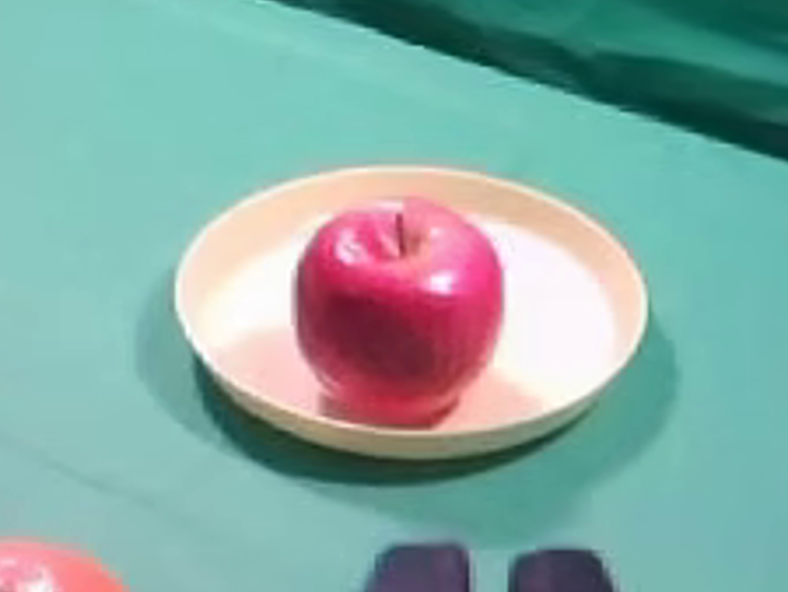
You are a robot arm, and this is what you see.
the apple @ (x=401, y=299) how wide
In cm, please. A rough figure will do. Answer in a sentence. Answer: Measured across, the apple @ (x=401, y=299) comes to 7 cm.
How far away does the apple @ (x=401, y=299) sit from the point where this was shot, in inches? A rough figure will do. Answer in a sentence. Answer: The depth of the apple @ (x=401, y=299) is 24 in.
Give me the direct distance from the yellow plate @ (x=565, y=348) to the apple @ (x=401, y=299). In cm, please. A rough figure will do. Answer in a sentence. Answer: A straight line from the yellow plate @ (x=565, y=348) to the apple @ (x=401, y=299) would be 11 cm long.
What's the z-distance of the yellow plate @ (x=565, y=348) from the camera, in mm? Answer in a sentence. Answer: Looking through the camera, the yellow plate @ (x=565, y=348) is about 686 mm away.
